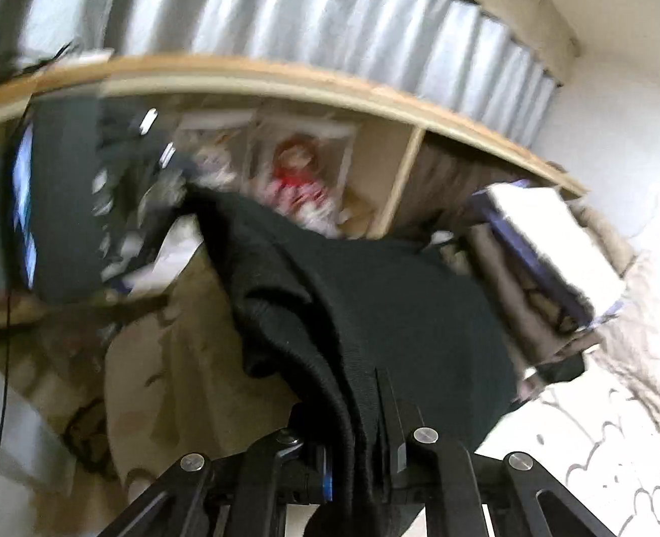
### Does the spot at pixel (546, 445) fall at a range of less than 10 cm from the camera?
No

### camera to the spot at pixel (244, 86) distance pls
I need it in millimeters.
About 312 mm.

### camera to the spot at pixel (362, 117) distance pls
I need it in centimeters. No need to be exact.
Approximately 48 cm.

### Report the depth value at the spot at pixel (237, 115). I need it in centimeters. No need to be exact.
Around 37 cm.

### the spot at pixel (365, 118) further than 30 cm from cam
Yes

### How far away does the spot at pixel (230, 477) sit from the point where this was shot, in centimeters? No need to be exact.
Close to 6 cm.

